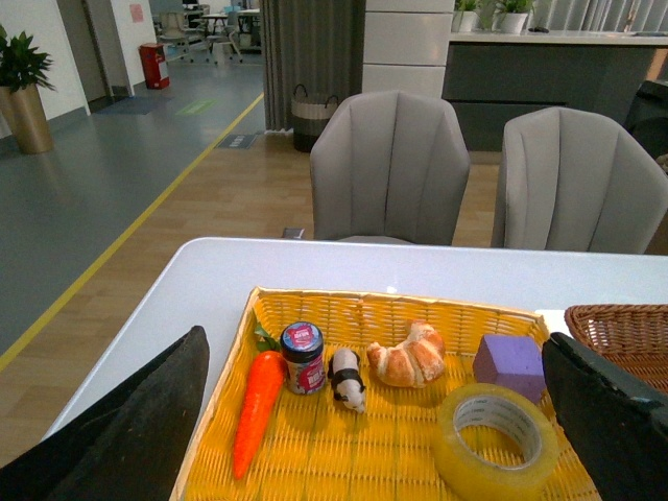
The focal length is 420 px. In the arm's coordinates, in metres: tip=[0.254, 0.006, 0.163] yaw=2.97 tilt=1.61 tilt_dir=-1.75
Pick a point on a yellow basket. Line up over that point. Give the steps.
Yellow basket: pixel (366, 449)
Spot straight below the gripper: below the image
Offset right in the image ≈ 0.038 m
Offset up in the image ≈ 0.212 m
Image right, in the arm's axes = (cos(yaw), sin(yaw)) = (cos(2.97), sin(2.97)) = (-0.985, 0.171)
Image up, in the arm's axes = (-sin(yaw), cos(yaw)) = (-0.171, -0.985)
Move = offset right × image right + offset up × image up = 0.038 × (-0.985, 0.171) + 0.212 × (-0.171, -0.985) = (-0.074, -0.202) m
Goal = tip + move = (0.254, 0.006) + (-0.074, -0.202) = (0.180, -0.196) m
Length of the move = √((-0.074)² + (-0.202)²) = 0.215 m
Lined up to begin with (within 0.02 m)? 0.215 ≥ 0.02, so no
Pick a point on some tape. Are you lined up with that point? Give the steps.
Tape: pixel (491, 478)
Spot straight below the gripper: below the image
Offset right in the image ≈ 0.140 m
Offset up in the image ≈ 0.149 m
Image right, in the arm's axes = (cos(yaw), sin(yaw)) = (cos(2.97), sin(2.97)) = (-0.985, 0.171)
Image up, in the arm's axes = (-sin(yaw), cos(yaw)) = (-0.171, -0.985)
Move = offset right × image right + offset up × image up = 0.140 × (-0.985, 0.171) + 0.149 × (-0.171, -0.985) = (-0.163, -0.123) m
Goal = tip + move = (0.254, 0.006) + (-0.163, -0.123) = (0.091, -0.117) m
Length of the move = √((-0.163)² + (-0.123)²) = 0.204 m
Lined up (within 0.02 m)? 0.204 ≥ 0.02, so no
